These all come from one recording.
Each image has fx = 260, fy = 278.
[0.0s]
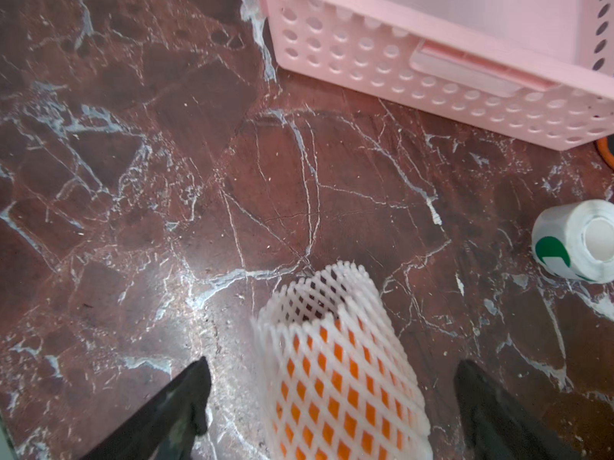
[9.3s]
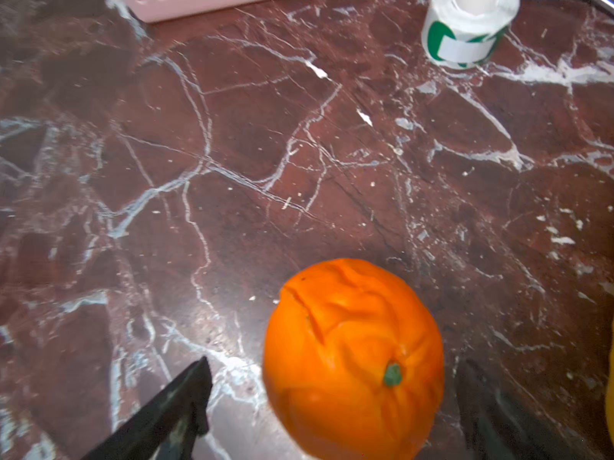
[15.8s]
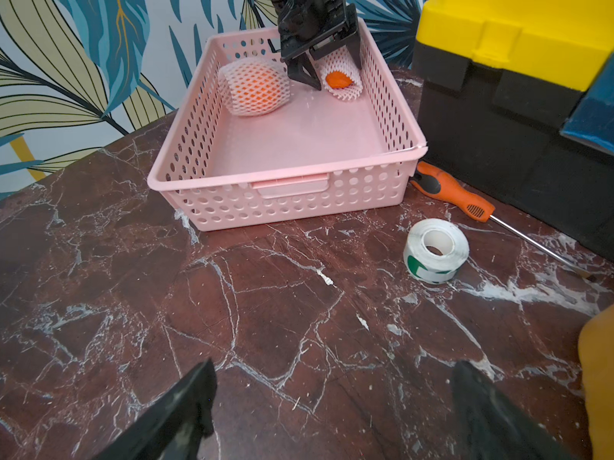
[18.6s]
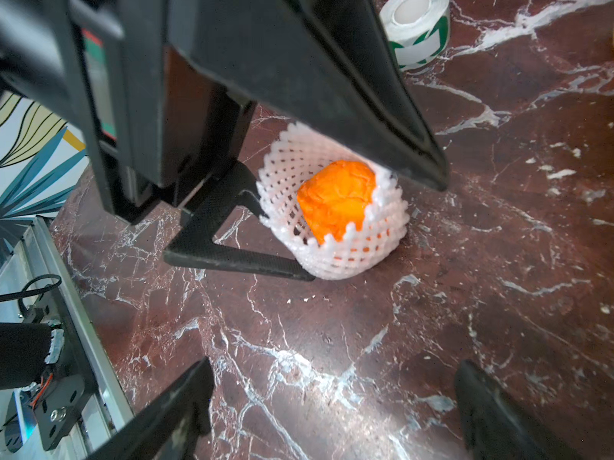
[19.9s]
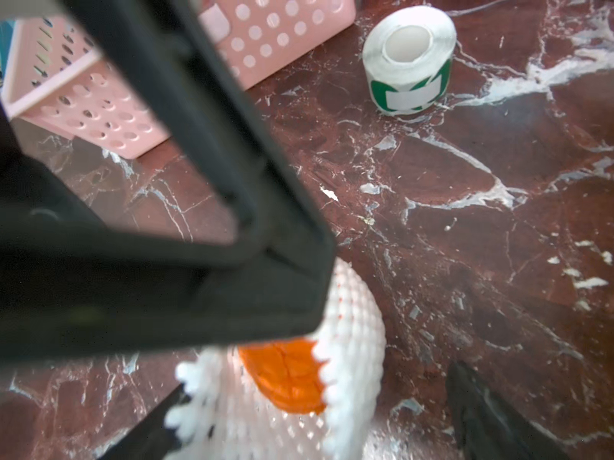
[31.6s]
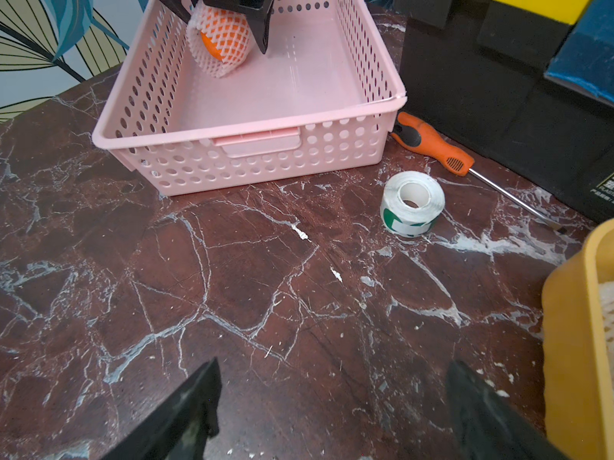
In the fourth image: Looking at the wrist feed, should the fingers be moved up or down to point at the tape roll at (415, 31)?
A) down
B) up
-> B
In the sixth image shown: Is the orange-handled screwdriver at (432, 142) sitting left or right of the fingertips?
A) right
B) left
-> A
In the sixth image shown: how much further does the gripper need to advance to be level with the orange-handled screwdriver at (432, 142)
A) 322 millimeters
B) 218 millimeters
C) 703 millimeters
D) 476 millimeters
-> B
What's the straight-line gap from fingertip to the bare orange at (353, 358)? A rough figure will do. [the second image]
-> 17 millimeters.
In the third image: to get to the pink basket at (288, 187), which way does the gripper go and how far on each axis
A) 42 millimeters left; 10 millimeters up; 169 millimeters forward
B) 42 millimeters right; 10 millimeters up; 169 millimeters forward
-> A
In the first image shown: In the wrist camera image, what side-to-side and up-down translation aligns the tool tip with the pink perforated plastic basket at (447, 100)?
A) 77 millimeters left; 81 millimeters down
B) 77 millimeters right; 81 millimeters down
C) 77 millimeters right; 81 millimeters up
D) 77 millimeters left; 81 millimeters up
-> C
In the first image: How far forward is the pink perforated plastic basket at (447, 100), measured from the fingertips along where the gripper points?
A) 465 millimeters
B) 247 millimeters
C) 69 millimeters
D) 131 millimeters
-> D
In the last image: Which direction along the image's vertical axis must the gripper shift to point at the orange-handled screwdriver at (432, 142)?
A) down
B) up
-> B
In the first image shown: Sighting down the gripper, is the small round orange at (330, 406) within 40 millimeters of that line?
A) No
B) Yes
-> B
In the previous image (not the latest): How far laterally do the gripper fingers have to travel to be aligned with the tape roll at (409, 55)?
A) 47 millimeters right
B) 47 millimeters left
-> A
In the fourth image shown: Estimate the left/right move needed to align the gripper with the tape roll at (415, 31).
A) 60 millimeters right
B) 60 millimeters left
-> A
